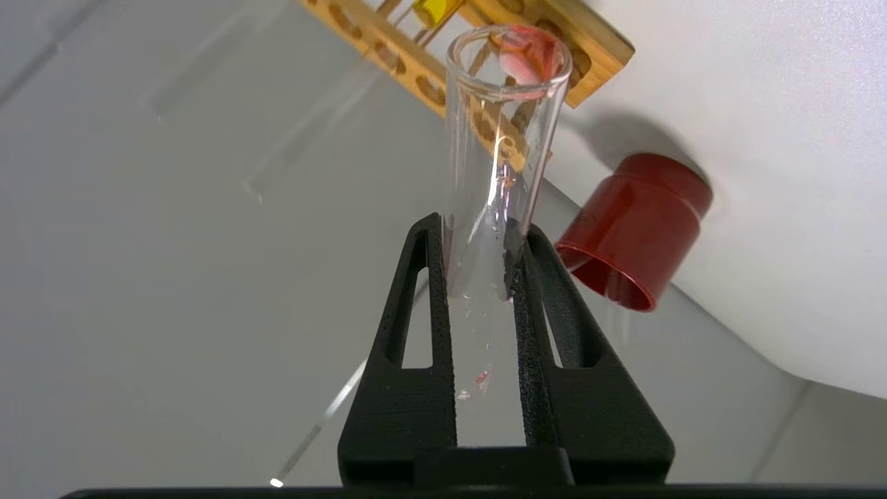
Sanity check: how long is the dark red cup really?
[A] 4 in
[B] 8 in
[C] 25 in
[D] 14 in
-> [A] 4 in
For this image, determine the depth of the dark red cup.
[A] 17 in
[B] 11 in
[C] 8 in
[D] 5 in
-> [B] 11 in
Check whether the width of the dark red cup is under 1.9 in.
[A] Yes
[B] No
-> [B] No
